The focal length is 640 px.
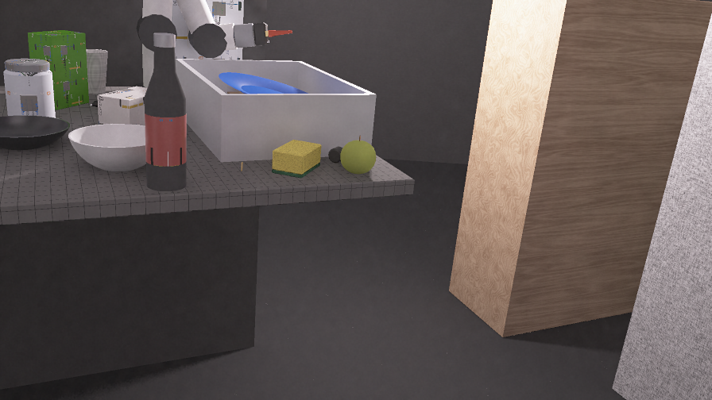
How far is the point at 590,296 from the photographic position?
2.601 meters

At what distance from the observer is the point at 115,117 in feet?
3.925

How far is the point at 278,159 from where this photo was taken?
1.092 metres

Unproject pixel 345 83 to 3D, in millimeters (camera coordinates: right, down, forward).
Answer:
(-22, -240, 1319)

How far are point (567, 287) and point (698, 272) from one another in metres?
0.683

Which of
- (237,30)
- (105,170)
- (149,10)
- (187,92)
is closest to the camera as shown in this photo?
(105,170)

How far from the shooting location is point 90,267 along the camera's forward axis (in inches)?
75.76

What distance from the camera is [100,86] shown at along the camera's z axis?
5.144 feet

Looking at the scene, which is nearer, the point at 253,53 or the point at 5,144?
the point at 5,144

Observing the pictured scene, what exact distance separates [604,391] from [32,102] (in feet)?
6.422

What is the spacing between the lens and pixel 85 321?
1.976 m

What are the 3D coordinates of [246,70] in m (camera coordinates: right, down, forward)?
(-0.256, -0.304, 1.497)

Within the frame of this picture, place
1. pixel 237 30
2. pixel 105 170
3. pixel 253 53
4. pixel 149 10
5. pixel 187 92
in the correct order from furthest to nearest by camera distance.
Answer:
pixel 253 53, pixel 237 30, pixel 149 10, pixel 187 92, pixel 105 170

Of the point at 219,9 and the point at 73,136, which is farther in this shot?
the point at 219,9

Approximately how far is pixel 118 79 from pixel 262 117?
823 millimetres

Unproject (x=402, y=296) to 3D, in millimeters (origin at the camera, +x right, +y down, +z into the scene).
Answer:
(198, 410, 2715)

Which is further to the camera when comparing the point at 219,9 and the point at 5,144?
the point at 219,9

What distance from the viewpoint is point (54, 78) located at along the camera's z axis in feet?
4.461

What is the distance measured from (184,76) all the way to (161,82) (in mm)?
446

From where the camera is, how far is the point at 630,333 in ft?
6.957

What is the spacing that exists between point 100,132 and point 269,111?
29.2 cm

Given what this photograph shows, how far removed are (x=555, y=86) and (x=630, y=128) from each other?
0.423 m

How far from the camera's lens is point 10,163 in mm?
1035
